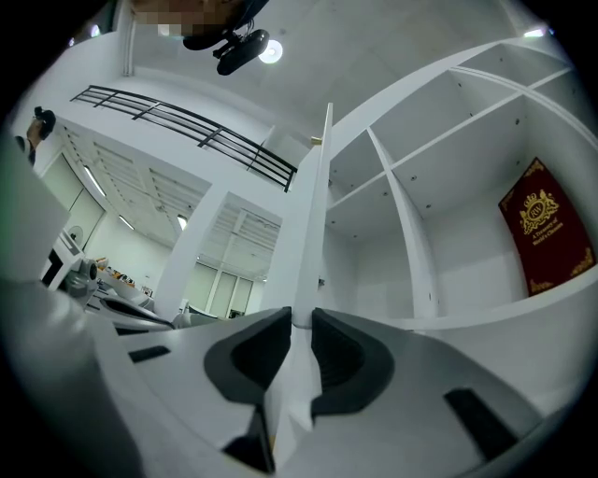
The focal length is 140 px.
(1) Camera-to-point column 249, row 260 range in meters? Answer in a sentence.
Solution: I'd estimate 4.25 m.
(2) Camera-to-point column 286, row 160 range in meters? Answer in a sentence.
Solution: I'd estimate 3.70 m.
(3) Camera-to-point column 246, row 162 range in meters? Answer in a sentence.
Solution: I'd estimate 2.08 m.
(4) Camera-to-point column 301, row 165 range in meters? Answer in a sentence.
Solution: I'd estimate 2.49 m.
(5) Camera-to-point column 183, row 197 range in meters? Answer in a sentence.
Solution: I'd estimate 2.17 m.
